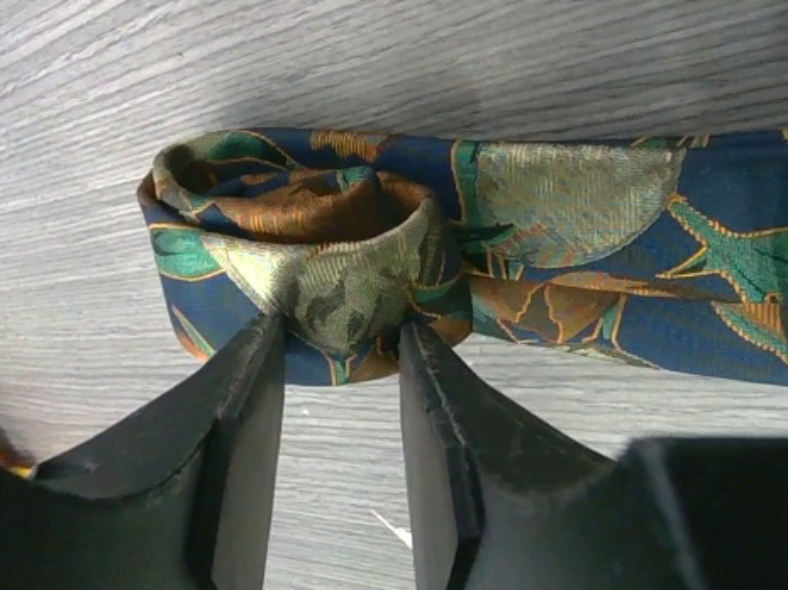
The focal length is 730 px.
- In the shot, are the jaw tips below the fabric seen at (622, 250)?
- Yes.
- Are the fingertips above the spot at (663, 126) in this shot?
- No.
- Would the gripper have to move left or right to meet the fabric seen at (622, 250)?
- That's right.
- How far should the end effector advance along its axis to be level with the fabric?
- 0.006 metres or so.
